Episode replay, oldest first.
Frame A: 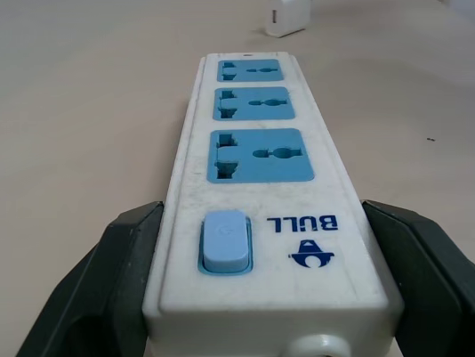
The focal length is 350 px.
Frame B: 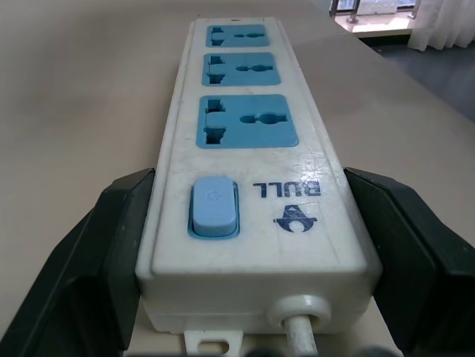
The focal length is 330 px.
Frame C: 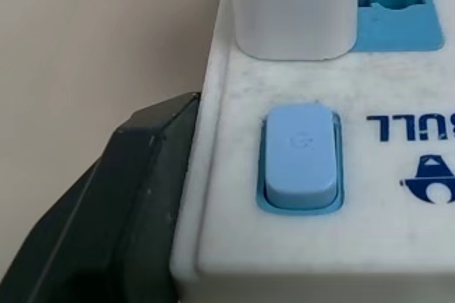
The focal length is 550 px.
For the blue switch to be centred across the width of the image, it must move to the left.
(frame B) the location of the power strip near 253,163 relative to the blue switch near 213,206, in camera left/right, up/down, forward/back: 12 millimeters right, 10 millimeters up and 17 millimeters forward
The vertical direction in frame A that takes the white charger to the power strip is down.
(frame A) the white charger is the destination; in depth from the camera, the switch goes farther
